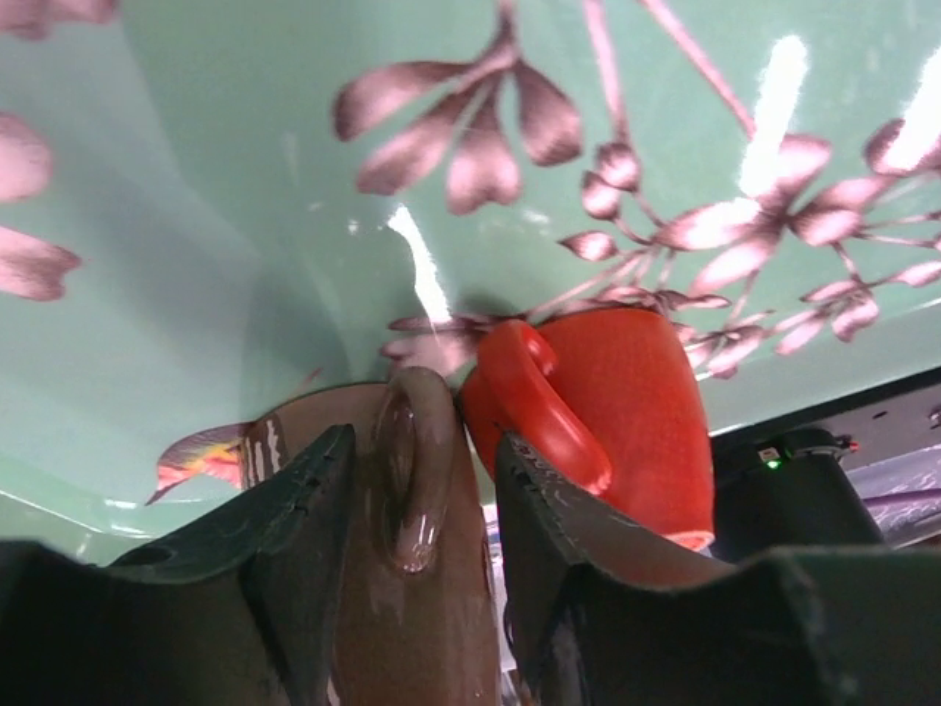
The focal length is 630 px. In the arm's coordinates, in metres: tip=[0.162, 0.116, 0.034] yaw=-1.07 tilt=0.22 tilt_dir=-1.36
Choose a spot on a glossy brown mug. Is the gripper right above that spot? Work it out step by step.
Glossy brown mug: pixel (409, 589)
Spot straight below the gripper: (423, 439)
Gap right in the picture ≈ -0.009 m
Gap up in the picture ≈ -0.010 m
Picture right, in the arm's axes = (cos(yaw), sin(yaw)) = (cos(-1.07), sin(-1.07)) = (0.480, -0.877)
Picture up, in the arm's axes = (-sin(yaw), cos(yaw)) = (0.877, 0.480)
Move = gap right · picture right + gap up · picture up = -0.009 · (0.480, -0.877) + (-0.010) · (0.877, 0.480) = (-0.013, 0.003) m
New position = tip + move = (0.162, 0.116) + (-0.013, 0.003) = (0.149, 0.119) m
Distance to move = √((-0.013)² + 0.003²) = 0.013 m
Lined up (within 0.02 m)? 0.013 < 0.02, so yes
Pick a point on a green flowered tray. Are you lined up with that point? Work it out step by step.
Green flowered tray: pixel (174, 221)
Spot straight below the gripper: (423, 439)
Gap right in the picture ≈ -0.040 m
Gap up in the picture ≈ 0.056 m
Picture right, in the arm's axes = (cos(yaw), sin(yaw)) = (cos(-1.07), sin(-1.07)) = (0.480, -0.877)
Picture up, in the arm's axes = (-sin(yaw), cos(yaw)) = (0.877, 0.480)
Move = gap right · picture right + gap up · picture up = -0.040 · (0.480, -0.877) + 0.056 · (0.877, 0.480) = (0.030, 0.062) m
New position = tip + move = (0.162, 0.116) + (0.030, 0.062) = (0.192, 0.178) m
Distance to move = √(0.030² + 0.062²) = 0.069 m
Lined up (within 0.02 m)? 0.069 ≥ 0.02, so no
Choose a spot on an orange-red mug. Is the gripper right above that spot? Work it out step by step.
Orange-red mug: pixel (630, 412)
Spot straight below the gripper: (423, 439)
Gap right in the picture ≈ 0.050 m
Gap up in the picture ≈ 0.001 m
Picture right, in the arm's axes = (cos(yaw), sin(yaw)) = (cos(-1.07), sin(-1.07)) = (0.480, -0.877)
Picture up, in the arm's axes = (-sin(yaw), cos(yaw)) = (0.877, 0.480)
Move = gap right · picture right + gap up · picture up = 0.050 · (0.480, -0.877) + 0.001 · (0.877, 0.480) = (0.025, -0.043) m
New position = tip + move = (0.162, 0.116) + (0.025, -0.043) = (0.187, 0.073) m
Distance to move = √(0.025² + (-0.043)²) = 0.050 m
Lined up (within 0.02 m)? 0.050 ≥ 0.02, so no
